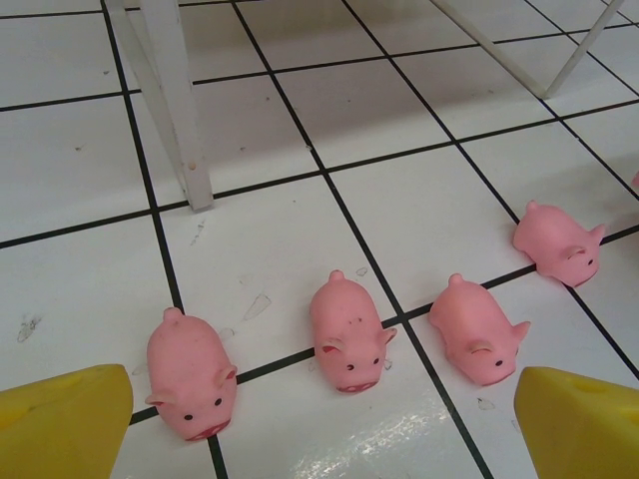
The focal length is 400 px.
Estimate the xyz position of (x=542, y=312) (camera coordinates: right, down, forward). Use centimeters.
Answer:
(11.9, 3.8, 20.8)

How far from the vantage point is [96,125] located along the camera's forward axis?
23.8cm

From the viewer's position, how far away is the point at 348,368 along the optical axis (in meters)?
0.16

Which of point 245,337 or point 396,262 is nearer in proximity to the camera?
point 245,337

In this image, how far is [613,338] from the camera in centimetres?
20.5

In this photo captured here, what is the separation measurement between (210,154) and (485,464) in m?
0.21

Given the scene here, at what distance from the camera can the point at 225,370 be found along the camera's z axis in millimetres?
147

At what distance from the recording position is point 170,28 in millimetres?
132

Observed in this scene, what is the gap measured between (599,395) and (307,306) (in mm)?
132

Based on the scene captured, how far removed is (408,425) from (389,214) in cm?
11.3

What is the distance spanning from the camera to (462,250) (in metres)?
0.22

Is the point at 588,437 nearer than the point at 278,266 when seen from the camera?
Yes

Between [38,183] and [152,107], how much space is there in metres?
0.08

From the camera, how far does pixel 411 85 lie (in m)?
0.30

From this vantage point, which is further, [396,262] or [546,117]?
[546,117]

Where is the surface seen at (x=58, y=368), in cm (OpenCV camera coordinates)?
(-10.8, 5.3, 16.3)

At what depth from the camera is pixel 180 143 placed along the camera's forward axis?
171mm

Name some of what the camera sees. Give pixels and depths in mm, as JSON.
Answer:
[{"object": "white shelf leg", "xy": [180, 100], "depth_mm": 155}]
